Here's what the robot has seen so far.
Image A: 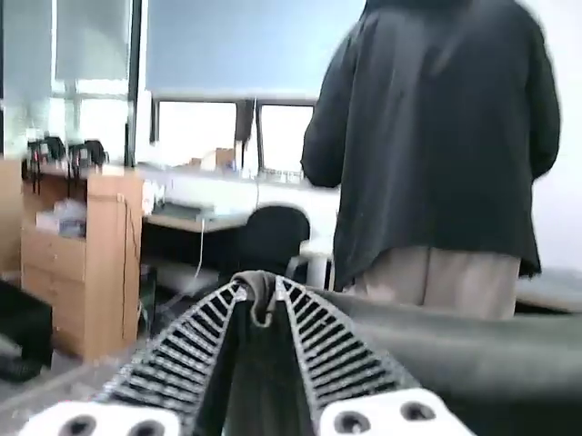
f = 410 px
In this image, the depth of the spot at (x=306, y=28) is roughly 2.21 meters.
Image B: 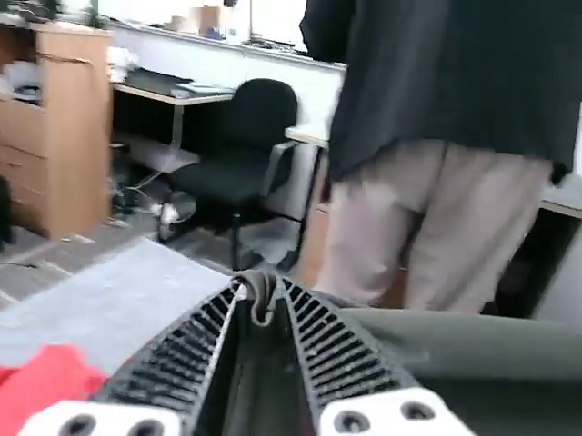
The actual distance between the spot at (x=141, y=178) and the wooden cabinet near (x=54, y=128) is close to 0.61 meters.
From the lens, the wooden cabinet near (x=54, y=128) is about 1.58 meters away.
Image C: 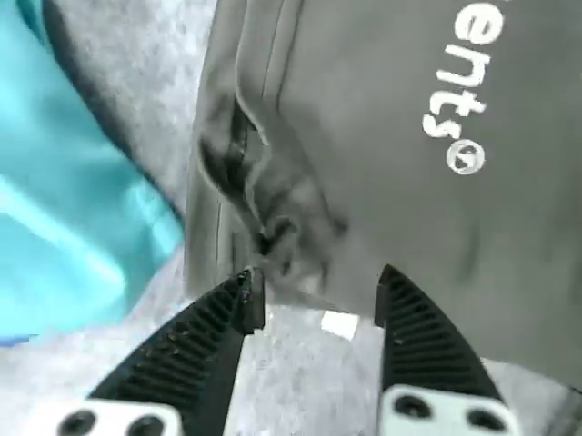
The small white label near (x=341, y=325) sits 0.19 meters from the camera.
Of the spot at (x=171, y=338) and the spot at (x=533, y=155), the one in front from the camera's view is the spot at (x=171, y=338).
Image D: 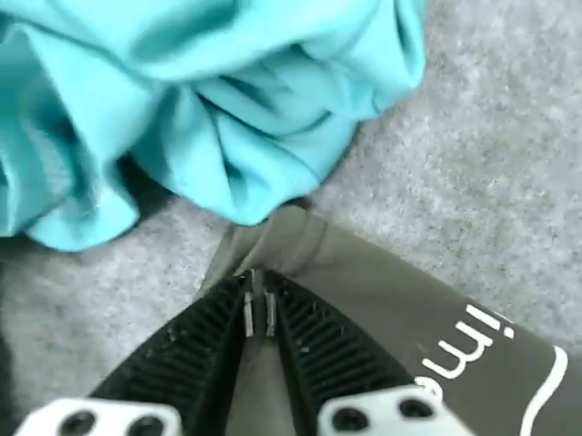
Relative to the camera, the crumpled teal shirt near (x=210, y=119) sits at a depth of 0.11 meters.
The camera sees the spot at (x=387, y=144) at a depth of 0.14 meters.
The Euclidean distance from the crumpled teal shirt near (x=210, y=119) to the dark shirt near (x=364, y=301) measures 0.08 meters.
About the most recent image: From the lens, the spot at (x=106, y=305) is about 0.14 meters away.
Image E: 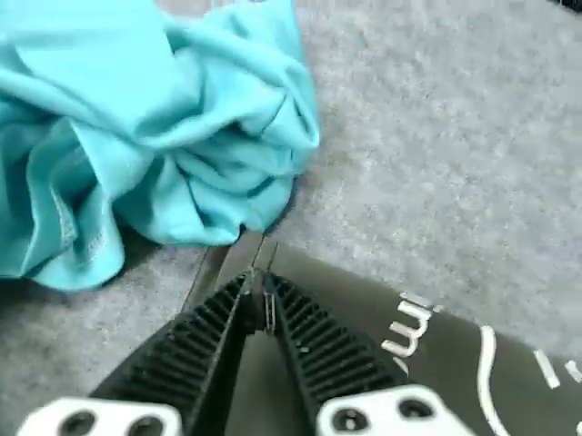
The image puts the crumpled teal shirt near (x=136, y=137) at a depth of 0.14 meters.
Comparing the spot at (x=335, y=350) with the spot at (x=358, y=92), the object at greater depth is the spot at (x=358, y=92).
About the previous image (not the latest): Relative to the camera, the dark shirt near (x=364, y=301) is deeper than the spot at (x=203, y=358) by 0.05 meters.
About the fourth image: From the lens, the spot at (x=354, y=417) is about 0.07 meters away.
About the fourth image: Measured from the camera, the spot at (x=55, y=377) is 0.14 meters away.
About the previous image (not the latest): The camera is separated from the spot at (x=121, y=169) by 0.13 meters.
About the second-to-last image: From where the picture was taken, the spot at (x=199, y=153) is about 0.11 meters away.
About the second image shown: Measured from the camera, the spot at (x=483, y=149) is 0.61 meters away.
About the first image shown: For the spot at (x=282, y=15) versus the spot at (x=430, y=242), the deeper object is the spot at (x=282, y=15).
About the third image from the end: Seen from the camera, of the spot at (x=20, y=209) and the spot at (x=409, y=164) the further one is the spot at (x=409, y=164).
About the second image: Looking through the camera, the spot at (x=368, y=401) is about 0.07 meters away.
